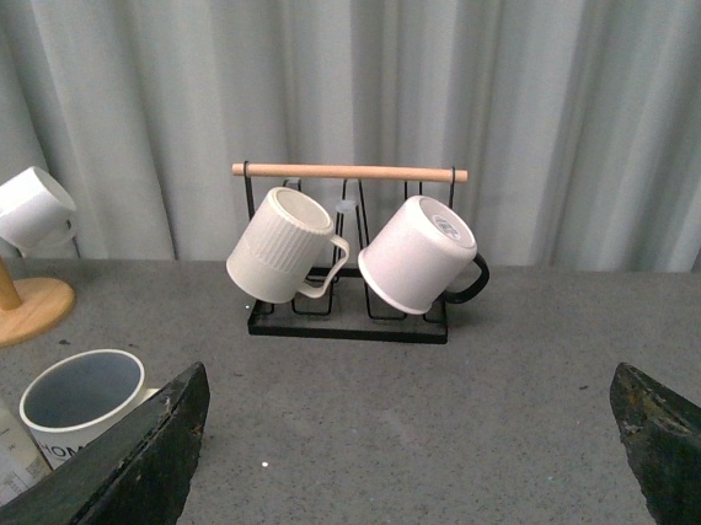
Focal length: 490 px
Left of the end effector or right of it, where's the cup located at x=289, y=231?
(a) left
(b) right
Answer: a
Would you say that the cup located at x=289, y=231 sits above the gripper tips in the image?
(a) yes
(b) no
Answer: a
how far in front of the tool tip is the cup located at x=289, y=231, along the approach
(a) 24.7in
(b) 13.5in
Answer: b
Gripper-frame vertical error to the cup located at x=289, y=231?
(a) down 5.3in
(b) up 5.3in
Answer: a
